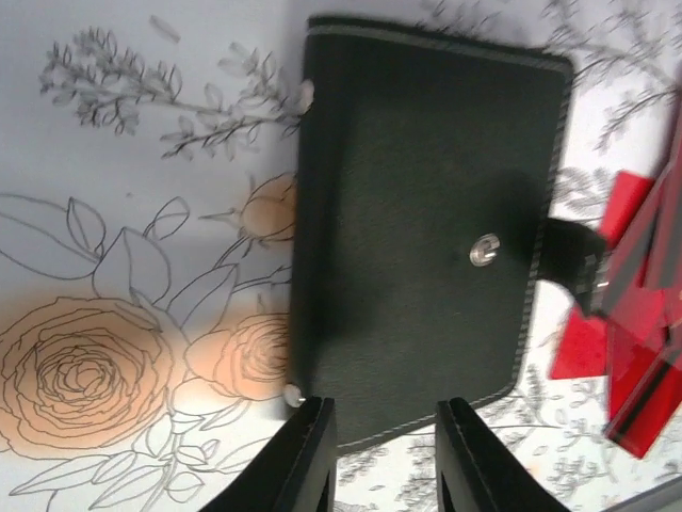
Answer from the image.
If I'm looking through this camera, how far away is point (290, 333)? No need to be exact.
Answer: 12 centimeters
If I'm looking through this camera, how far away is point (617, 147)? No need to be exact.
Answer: 15 centimeters
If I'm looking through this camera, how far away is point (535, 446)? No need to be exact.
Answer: 19 centimeters
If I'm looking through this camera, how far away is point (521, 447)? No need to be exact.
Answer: 19 centimeters
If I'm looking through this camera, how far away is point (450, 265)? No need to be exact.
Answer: 12 centimeters
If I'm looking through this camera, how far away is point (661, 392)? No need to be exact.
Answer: 22 centimeters
